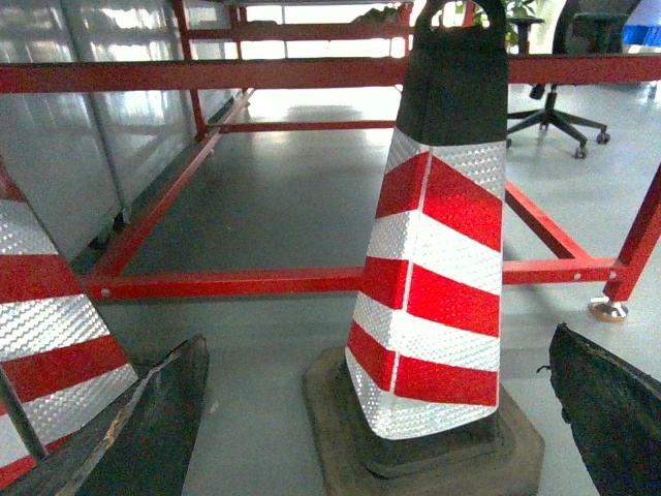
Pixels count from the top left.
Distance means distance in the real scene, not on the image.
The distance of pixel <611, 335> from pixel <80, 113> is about 1430 mm.
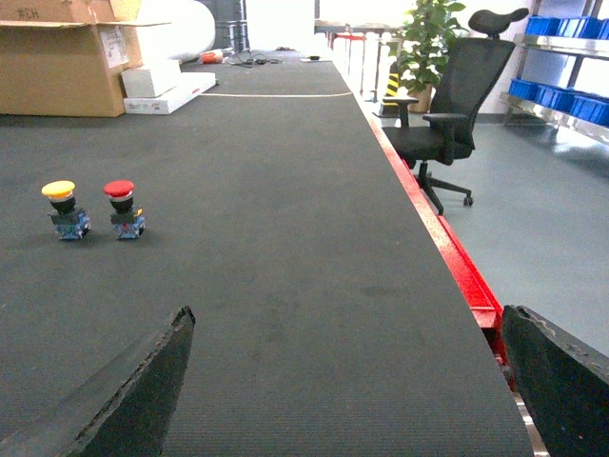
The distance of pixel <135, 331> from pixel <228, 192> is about 355 mm.
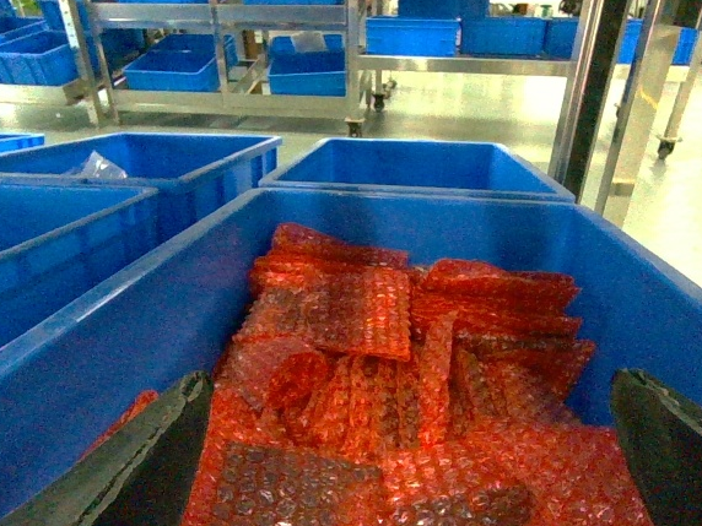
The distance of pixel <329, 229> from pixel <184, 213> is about 182 mm.
